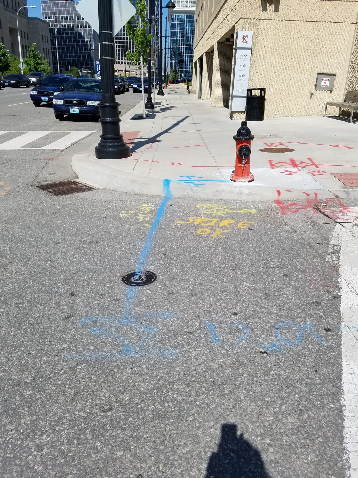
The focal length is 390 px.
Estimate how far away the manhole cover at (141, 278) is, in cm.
378.1
